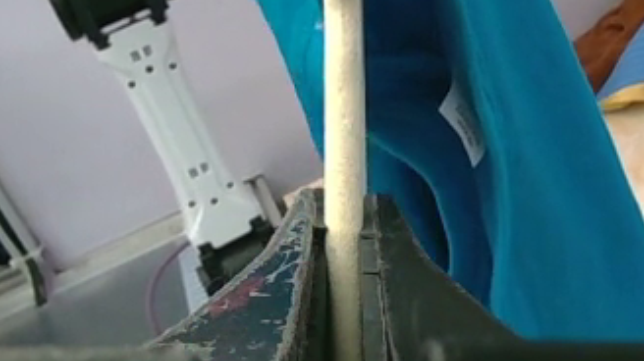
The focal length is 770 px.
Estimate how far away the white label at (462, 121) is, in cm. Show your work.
Real span ≈ 1.7 cm
Edge pixels: (447, 97), (483, 155)
Apparent span = √((483 - 447)² + (155 - 97)²) = 68 px
Depth = focal length · real span / apparent span = 770 · 1.7 / 68 = 19.2 cm
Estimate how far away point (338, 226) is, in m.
0.118
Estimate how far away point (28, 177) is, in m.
0.914
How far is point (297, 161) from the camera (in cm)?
102.2
